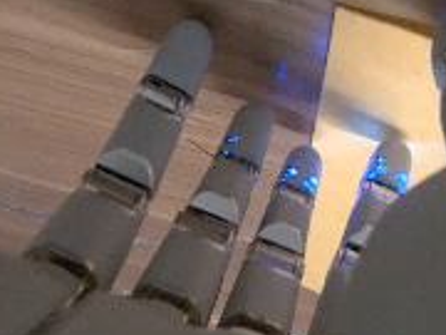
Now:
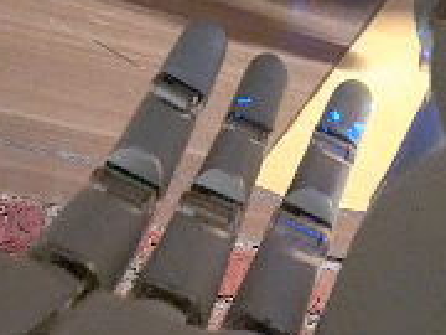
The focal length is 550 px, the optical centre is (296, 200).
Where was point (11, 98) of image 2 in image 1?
hidden
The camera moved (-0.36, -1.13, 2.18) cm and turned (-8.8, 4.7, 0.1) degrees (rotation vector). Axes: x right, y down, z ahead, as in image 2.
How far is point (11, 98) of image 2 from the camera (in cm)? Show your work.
Same point in image 1: hidden, so can't triangulate
Depth by eye ≈ 21.6 cm
